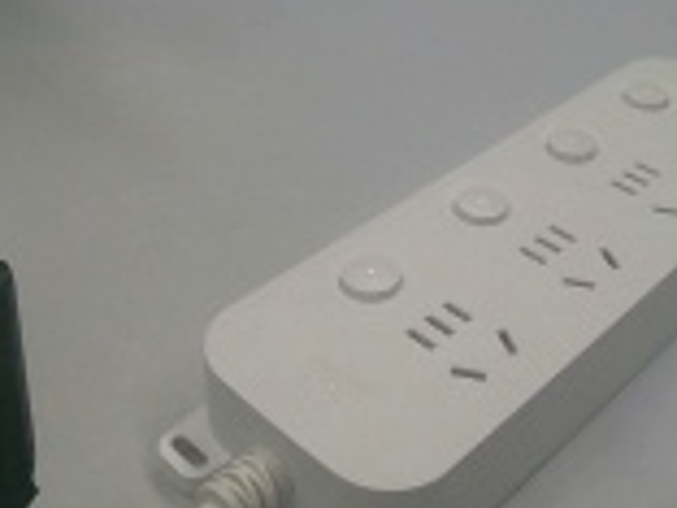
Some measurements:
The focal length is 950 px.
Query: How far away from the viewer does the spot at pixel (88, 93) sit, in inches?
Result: 14.0 inches
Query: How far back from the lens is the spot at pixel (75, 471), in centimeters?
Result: 22.1 centimeters
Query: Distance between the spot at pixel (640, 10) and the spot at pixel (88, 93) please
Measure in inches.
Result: 9.6 inches
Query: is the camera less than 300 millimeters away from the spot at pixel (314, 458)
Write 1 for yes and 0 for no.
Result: 1
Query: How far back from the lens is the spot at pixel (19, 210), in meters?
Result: 0.298 meters
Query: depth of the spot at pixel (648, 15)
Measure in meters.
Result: 0.415 meters
